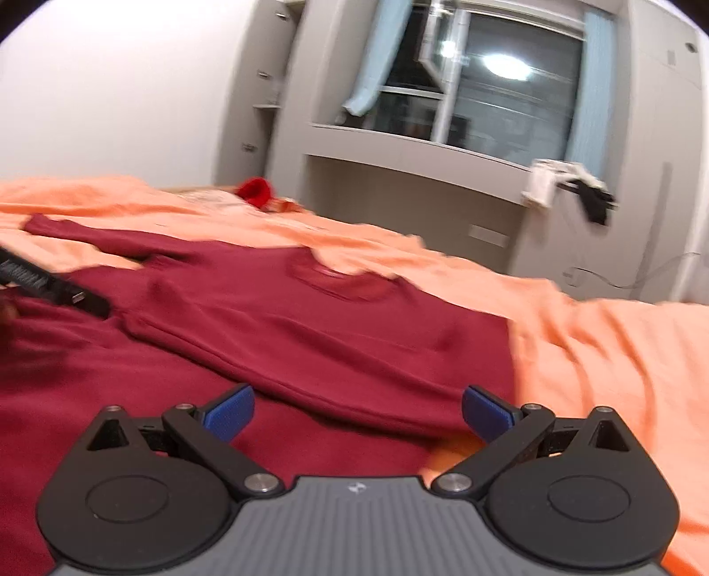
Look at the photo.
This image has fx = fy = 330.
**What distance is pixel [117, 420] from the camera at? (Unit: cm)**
approximately 7 cm

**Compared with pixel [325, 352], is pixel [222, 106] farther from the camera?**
yes

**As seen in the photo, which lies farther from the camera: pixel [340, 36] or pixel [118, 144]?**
pixel [340, 36]

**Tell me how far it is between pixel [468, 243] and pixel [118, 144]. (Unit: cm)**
approximately 227 cm

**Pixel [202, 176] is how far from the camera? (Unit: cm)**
approximately 189 cm

